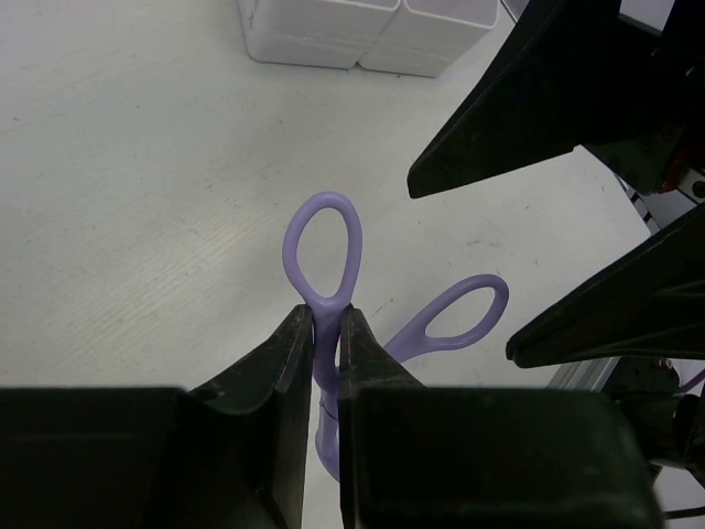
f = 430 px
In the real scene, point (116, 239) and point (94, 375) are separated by 80 mm, point to point.
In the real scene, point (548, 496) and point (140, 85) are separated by 328 mm, point to point.
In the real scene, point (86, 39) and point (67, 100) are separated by 46 mm, point to point.
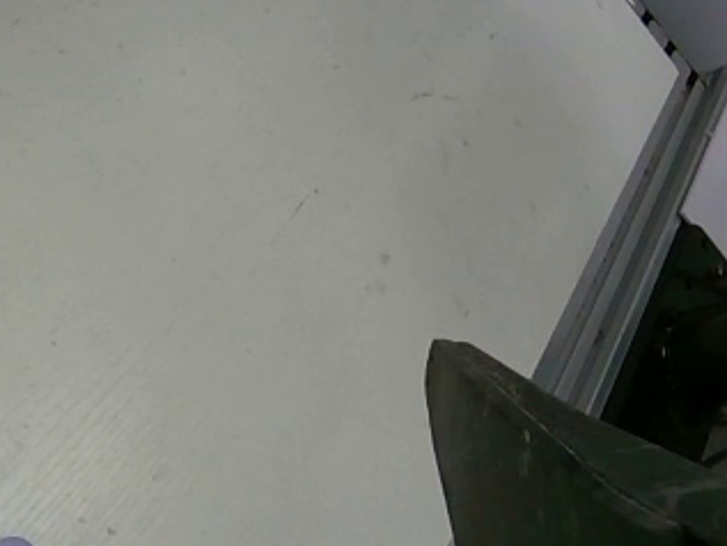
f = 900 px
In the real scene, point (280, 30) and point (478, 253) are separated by 156 mm, point to point.
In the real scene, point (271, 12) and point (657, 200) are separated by 303 mm, point to point.
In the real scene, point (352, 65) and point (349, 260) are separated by 107 mm, point to point.
